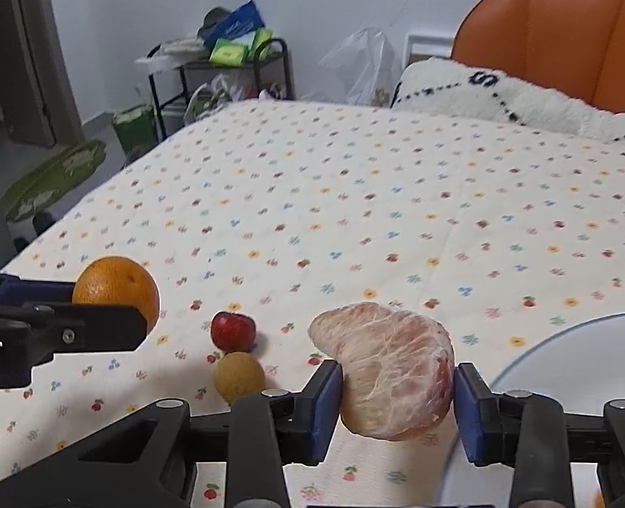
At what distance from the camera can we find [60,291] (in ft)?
0.678

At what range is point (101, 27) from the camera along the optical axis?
228.5 centimetres

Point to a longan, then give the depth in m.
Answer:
(238, 376), 0.223 m

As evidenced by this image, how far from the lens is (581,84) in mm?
660

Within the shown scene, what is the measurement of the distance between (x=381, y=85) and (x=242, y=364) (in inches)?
58.18

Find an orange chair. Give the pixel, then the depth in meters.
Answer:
(602, 40), 0.611 meters

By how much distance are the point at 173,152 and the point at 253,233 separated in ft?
0.621

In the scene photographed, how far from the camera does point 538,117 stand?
62.6 centimetres

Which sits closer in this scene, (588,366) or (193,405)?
(588,366)

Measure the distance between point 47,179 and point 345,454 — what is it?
2.575 m

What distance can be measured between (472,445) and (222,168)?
14.94 inches

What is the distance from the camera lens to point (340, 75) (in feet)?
5.115

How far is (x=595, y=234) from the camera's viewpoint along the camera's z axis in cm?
29.4

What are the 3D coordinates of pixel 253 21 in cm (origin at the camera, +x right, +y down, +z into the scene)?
(-27.2, -93.4, 181.7)

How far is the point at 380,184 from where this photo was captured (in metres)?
0.378

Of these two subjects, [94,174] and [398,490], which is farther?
[94,174]

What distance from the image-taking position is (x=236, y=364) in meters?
0.227

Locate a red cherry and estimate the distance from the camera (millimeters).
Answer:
[232, 328], 247 millimeters

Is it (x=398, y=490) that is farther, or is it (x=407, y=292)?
(x=407, y=292)

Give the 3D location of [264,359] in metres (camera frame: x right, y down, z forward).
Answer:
(-0.026, 0.055, 0.253)

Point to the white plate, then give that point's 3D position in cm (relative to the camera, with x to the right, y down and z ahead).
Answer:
(602,360), at (12.6, 4.8, 18.3)

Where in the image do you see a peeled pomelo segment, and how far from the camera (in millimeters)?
[390, 370], 130 millimeters
